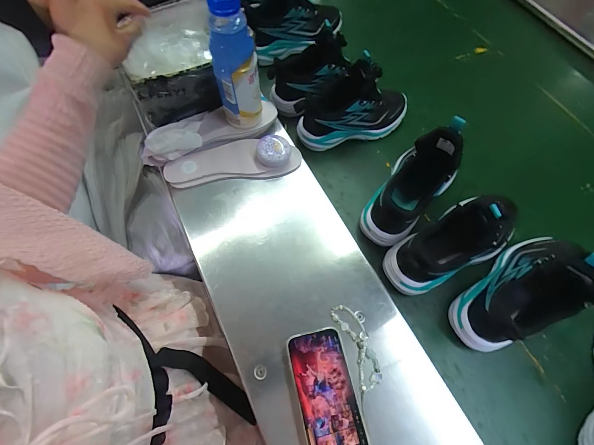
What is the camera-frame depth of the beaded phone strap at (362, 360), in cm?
39.8
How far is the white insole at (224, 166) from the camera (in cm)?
51.3
